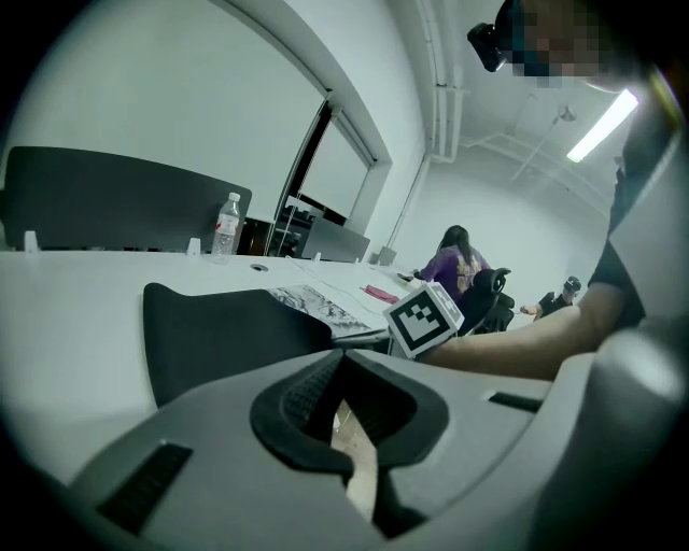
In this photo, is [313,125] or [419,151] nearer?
[313,125]

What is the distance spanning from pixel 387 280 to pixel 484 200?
246.3cm

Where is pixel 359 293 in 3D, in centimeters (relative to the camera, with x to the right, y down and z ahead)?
(7.0, 9.2, 74.1)

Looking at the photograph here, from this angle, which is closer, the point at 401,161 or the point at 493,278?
the point at 493,278

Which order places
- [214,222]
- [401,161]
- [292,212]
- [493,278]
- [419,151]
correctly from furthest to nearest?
[419,151] > [401,161] > [292,212] > [493,278] > [214,222]

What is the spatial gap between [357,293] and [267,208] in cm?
63.3

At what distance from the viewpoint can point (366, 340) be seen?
22.0 centimetres

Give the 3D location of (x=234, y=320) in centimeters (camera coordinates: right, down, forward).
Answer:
(-21.1, 9.0, 27.3)

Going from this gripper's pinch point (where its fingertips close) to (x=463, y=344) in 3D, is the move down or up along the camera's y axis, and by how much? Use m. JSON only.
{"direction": "down", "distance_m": 0.037}

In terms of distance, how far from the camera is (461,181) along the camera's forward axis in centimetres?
219.6

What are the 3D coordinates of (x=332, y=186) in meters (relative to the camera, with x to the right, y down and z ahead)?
(-0.090, -0.671, 1.170)

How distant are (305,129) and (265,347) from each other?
1002 millimetres

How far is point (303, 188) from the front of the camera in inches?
37.99

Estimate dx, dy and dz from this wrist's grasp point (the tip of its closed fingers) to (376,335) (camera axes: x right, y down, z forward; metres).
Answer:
(0.040, 0.038, 0.120)

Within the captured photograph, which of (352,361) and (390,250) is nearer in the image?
(352,361)

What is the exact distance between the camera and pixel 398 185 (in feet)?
5.899

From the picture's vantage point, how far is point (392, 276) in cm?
166.6

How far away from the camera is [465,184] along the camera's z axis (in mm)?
2171

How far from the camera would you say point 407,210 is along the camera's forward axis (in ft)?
8.046

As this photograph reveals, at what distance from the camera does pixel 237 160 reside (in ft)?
1.737

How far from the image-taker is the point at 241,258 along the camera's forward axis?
0.565 meters

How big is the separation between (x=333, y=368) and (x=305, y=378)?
0.090 feet

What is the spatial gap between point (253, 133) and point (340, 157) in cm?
73.6

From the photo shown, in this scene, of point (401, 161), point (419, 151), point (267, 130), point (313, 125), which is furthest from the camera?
point (419, 151)

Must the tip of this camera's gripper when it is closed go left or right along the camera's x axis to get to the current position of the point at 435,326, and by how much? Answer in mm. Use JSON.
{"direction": "right", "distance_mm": 96}

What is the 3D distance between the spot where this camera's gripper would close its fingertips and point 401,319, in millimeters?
98

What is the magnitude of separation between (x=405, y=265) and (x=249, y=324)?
8.968 ft
